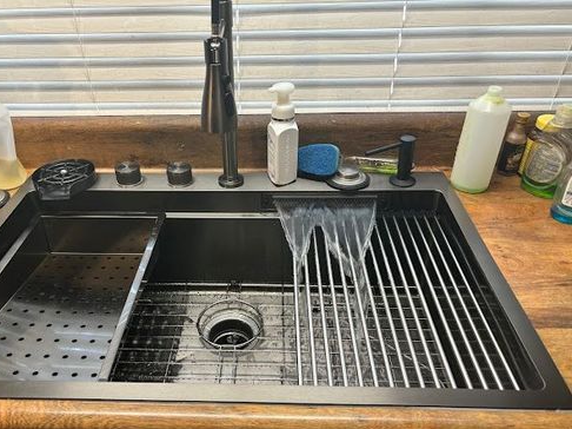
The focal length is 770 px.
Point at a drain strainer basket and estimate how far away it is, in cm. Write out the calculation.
Location: (230, 325)
Edge pixels: (197, 328), (261, 323)
Apparent size = √((261 - 197)² + (328 - 323)²) = 64 px
Actual size ≈ 10.9 cm
Depth = focal length × actual size / apparent size = 770 × 10.9 / 64 = 131.1 cm
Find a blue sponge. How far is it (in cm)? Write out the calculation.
Location: (318, 162)
Edge pixels: (298, 166), (340, 154)
Apparent size = √((340 - 298)² + (166 - 154)²) = 44 px
Actual size ≈ 7.4 cm
Depth = focal length × actual size / apparent size = 770 × 7.4 / 44 = 129.5 cm
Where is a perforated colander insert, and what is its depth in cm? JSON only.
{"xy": [54, 321], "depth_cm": 122.8}
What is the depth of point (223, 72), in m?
1.144
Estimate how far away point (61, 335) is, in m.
1.204
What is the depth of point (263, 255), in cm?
133.3
